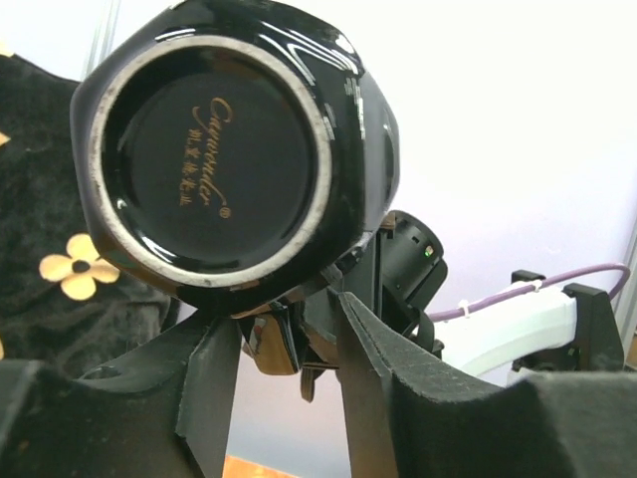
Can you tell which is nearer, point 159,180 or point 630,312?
point 159,180

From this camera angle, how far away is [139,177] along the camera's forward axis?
94mm

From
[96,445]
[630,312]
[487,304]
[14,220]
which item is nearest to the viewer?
[96,445]

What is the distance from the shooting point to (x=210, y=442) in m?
0.094

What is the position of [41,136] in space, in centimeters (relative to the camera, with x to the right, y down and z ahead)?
(-38.5, -14.1, 56.9)

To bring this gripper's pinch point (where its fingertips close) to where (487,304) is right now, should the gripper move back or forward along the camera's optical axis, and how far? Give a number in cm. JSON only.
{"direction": "forward", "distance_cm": 27.1}

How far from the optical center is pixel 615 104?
2.415 ft

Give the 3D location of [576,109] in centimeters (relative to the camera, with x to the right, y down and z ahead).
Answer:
(42.7, -21.5, 73.8)

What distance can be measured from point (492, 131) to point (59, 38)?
30.23 inches

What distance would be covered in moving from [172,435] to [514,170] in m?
0.780

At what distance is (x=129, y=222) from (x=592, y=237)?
82.8cm

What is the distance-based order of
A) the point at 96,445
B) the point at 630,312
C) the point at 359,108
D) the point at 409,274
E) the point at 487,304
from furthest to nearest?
the point at 630,312 → the point at 487,304 → the point at 409,274 → the point at 359,108 → the point at 96,445

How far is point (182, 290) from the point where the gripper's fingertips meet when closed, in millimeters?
56

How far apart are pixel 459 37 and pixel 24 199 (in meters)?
0.719

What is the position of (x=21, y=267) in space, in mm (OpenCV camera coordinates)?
(-411, 39, 563)

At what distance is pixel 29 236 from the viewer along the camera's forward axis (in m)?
0.565

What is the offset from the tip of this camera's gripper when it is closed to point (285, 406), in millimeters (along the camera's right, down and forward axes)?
(-54, 298, 658)

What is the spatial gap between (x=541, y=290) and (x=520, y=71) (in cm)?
45.5

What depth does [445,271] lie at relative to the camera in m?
0.353

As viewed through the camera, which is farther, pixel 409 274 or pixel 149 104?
pixel 409 274

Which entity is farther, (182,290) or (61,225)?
(61,225)

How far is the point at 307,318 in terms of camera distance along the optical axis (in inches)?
6.60

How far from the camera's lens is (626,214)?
0.748 m

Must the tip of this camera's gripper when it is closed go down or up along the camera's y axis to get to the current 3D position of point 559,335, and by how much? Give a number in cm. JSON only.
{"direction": "down", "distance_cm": 7.5}

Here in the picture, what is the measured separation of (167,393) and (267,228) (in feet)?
0.136

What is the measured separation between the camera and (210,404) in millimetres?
93

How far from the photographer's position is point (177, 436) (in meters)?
0.069
